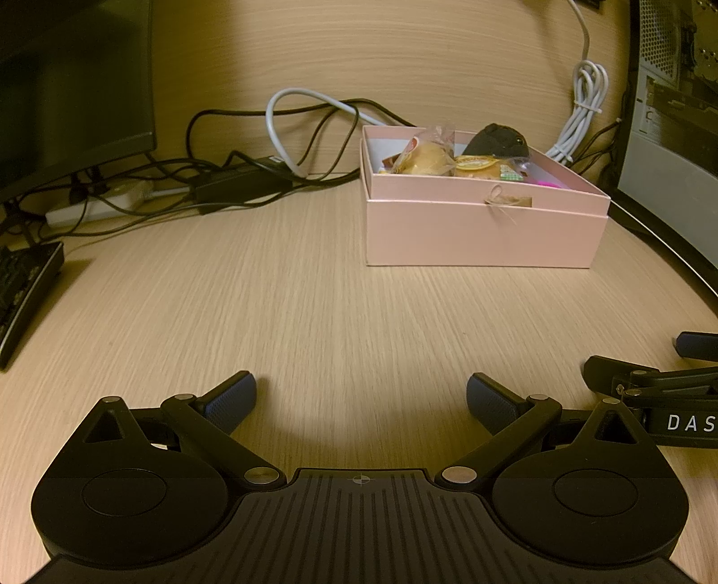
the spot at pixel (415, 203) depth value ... 21 cm
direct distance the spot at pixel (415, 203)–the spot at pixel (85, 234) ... 38 cm
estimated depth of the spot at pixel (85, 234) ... 31 cm
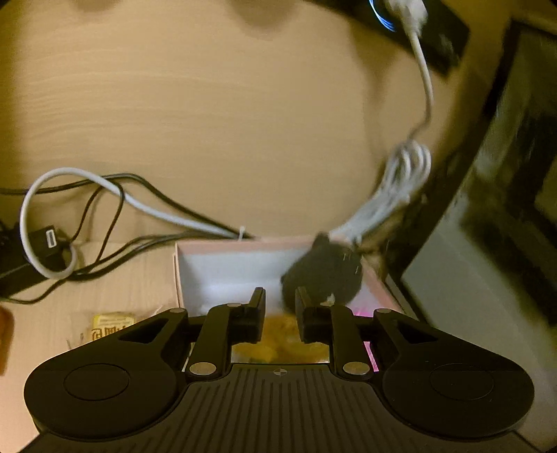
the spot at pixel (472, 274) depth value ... 23 cm
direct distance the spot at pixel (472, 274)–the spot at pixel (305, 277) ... 19 cm
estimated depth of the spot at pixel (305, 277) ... 26 cm
